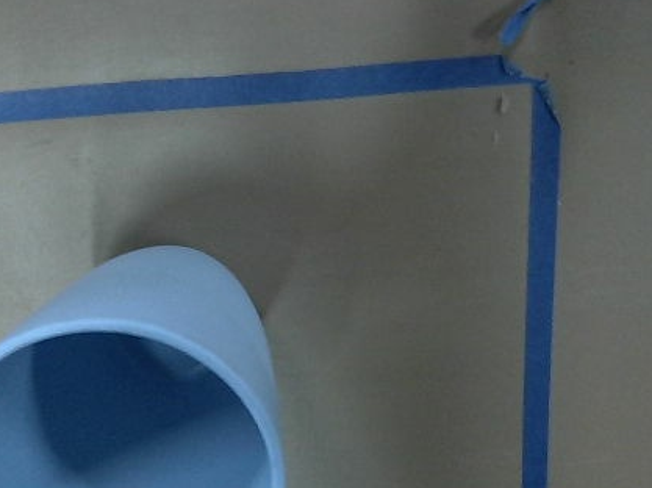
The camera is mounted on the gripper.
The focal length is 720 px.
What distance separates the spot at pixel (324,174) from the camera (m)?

0.246 m

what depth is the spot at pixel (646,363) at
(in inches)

10.7 in

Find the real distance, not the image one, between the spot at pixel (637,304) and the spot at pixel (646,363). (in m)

0.025 m

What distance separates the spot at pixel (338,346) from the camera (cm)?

26.4 cm

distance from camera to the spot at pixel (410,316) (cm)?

26.2 cm

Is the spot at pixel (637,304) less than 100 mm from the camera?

no

